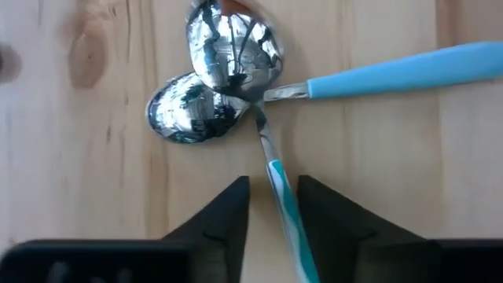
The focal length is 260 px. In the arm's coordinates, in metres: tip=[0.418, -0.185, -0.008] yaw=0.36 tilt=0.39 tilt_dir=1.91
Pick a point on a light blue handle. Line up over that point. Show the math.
Light blue handle: pixel (467, 63)
Where the gripper would land: (276, 188)
Error right in the picture ≈ 0.071 m
Error up in the picture ≈ 0.048 m
Picture right, in the arm's axes = (cos(yaw), sin(yaw)) = (cos(0.36), sin(0.36)) = (0.936, 0.352)
Picture up, in the arm's axes = (-sin(yaw), cos(yaw)) = (-0.352, 0.936)
Move = error right * picture right + error up * picture up = 0.071 * (0.936, 0.352) + 0.048 * (-0.352, 0.936) = (0.050, 0.070) m
New position = tip + move = (0.418, -0.185) + (0.050, 0.070) = (0.468, -0.115) m
Distance to move = sqrt(0.050^2 + 0.070^2) = 0.086 m
Lined up to begin with (within 0.02 m)? 0.086 >= 0.02, so no
